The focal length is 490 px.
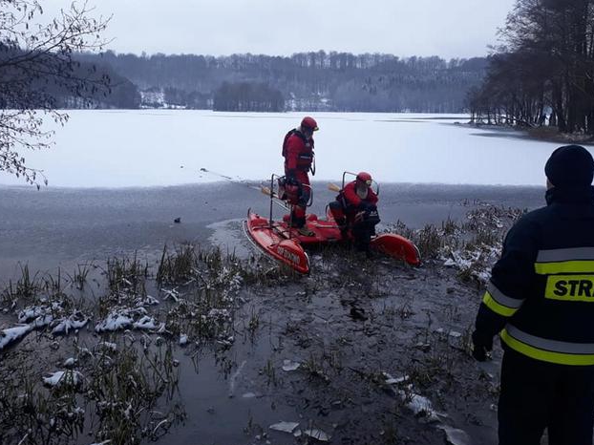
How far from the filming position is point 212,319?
17.4 feet

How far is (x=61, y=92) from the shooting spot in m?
5.33

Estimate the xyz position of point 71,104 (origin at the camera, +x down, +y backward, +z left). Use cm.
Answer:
(-187, -774, 357)

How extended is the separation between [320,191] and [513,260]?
36.9 ft

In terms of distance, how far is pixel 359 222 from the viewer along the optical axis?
7.21 m

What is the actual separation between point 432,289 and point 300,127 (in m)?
3.51

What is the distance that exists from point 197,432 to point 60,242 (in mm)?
5825

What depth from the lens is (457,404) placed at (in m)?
3.99

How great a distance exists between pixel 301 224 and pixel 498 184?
975 centimetres

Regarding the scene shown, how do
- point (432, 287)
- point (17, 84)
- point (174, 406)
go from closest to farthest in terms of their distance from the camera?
point (174, 406) < point (17, 84) < point (432, 287)

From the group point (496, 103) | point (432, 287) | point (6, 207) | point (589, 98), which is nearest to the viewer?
point (432, 287)

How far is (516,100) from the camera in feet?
158

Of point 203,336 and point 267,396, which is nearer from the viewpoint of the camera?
point 267,396

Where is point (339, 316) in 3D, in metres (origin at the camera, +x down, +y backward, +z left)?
(1.08, -5.64, -0.48)

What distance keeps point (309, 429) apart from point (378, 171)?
14304mm

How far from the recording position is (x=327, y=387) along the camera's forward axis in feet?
13.8

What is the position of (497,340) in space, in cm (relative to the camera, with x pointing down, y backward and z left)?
(122, -515, -208)

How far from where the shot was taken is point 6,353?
183 inches

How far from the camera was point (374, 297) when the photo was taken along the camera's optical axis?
620 centimetres

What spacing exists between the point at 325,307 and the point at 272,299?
67cm

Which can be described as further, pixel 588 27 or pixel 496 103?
pixel 496 103

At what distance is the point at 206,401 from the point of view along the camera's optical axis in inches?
159

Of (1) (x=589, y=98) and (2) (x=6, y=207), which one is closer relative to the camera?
(2) (x=6, y=207)
